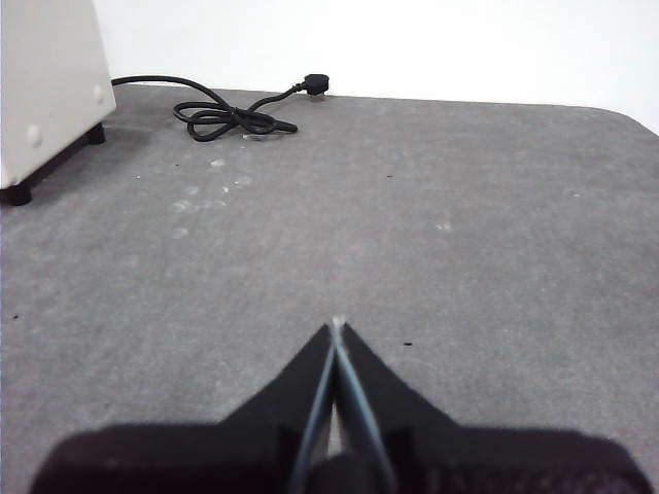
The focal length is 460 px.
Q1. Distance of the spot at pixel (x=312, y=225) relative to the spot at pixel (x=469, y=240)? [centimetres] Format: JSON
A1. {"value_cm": 13.2}

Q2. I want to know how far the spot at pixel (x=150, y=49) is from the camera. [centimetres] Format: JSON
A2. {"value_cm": 69.0}

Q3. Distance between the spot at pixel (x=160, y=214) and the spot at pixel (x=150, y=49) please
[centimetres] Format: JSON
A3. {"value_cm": 41.1}

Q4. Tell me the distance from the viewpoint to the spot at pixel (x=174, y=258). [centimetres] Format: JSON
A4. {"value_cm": 34.9}

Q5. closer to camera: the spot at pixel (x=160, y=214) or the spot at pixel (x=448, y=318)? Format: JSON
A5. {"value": "spot at pixel (x=448, y=318)"}

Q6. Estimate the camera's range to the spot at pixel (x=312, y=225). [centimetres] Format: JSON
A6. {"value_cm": 39.7}

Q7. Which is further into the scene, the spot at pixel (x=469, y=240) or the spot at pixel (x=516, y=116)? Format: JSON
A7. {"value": "spot at pixel (x=516, y=116)"}

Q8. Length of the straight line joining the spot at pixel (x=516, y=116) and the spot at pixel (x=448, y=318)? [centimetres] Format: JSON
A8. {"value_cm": 45.9}

